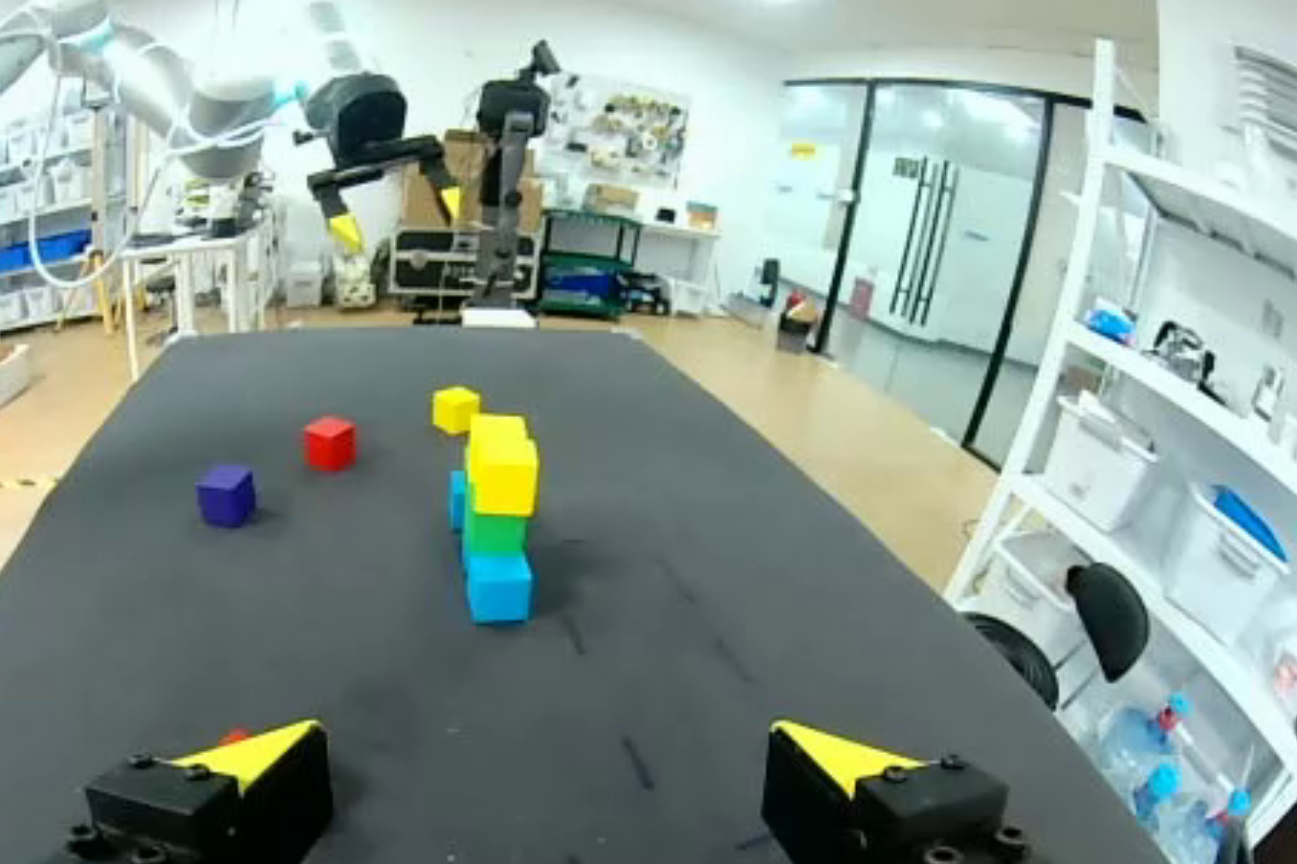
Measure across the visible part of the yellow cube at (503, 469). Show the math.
Real size ≈ 3.8 cm
Endpoints: (503, 440), (503, 515)
Apparent size = 515 - 440 = 75 px
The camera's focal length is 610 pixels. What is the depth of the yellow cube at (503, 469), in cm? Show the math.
Depth = focal length × real size / apparent size = 610 × 3.8 / 75 = 30.9 cm
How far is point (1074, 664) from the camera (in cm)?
90.7
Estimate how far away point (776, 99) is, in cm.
393.9
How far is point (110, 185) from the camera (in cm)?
294.8
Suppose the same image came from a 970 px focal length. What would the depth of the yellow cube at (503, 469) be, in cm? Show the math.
Depth = focal length × real size / apparent size = 970 × 3.8 / 75 = 49.1 cm
